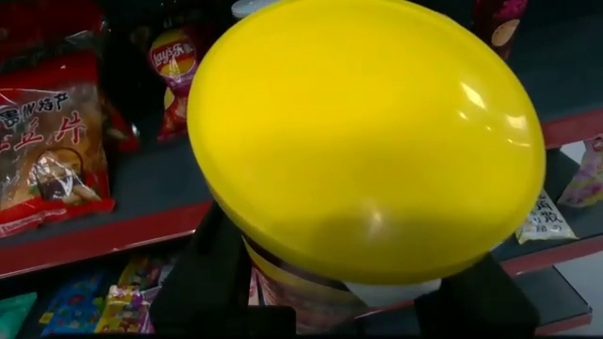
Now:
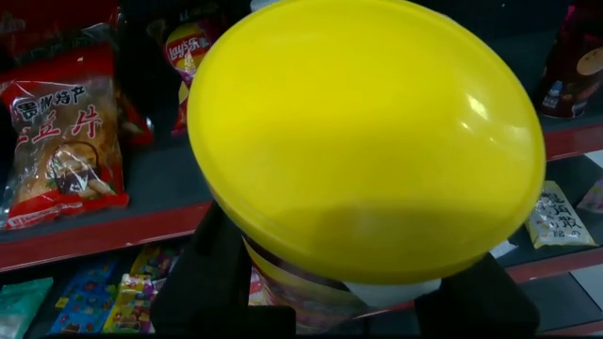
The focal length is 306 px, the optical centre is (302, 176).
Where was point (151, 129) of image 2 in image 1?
[136, 135]
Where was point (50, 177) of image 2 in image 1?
[33, 184]
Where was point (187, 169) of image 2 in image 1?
[174, 173]
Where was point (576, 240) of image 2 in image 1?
[557, 234]
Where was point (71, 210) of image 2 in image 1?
[54, 217]
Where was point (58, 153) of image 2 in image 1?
[42, 160]
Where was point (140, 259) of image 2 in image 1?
[128, 269]
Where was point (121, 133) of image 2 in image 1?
[105, 139]
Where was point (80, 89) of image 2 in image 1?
[63, 96]
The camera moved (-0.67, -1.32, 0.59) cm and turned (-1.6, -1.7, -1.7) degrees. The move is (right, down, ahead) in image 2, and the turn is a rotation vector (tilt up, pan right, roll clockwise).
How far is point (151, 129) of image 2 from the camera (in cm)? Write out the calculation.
Match in image 1: (136, 135)
Lens distortion: small
Without the rotation = (136, 135) rotated by (1.6, 1.7, 1.7) degrees = (148, 122)
Shift in y = 122 - 129 = -7 px, too small to triangulate
Estimated depth ≈ 54.7 cm
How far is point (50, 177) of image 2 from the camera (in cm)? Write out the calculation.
Match in image 1: (33, 184)
Lens distortion: small
Without the rotation = (33, 184) rotated by (1.6, 1.7, 1.7) degrees = (49, 168)
Shift in y = 168 - 177 = -9 px, too small to triangulate
Estimated depth ≈ 42.7 cm
